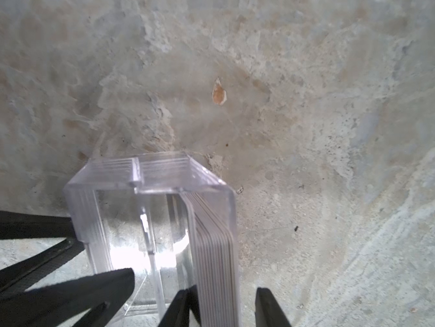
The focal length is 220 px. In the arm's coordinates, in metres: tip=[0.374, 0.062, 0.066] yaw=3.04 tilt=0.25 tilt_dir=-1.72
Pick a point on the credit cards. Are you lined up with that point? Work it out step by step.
Credit cards: pixel (215, 263)
Where the gripper would land: (219, 303)
Gap right in the image ≈ -0.002 m
Gap up in the image ≈ 0.030 m
Image right, in the arm's axes = (cos(yaw), sin(yaw)) = (cos(3.04), sin(3.04)) = (-0.995, 0.101)
Image up, in the arm's axes = (-sin(yaw), cos(yaw)) = (-0.101, -0.995)
Move = gap right * image right + gap up * image up = -0.002 * (-0.995, 0.101) + 0.030 * (-0.101, -0.995) = (-0.001, -0.030) m
Goal = tip + move = (0.374, 0.062) + (-0.001, -0.030) = (0.373, 0.032) m
Distance to move = sqrt((-0.001)^2 + (-0.030)^2) = 0.030 m
Lined up (within 0.02 m)? 0.030 >= 0.02, so no
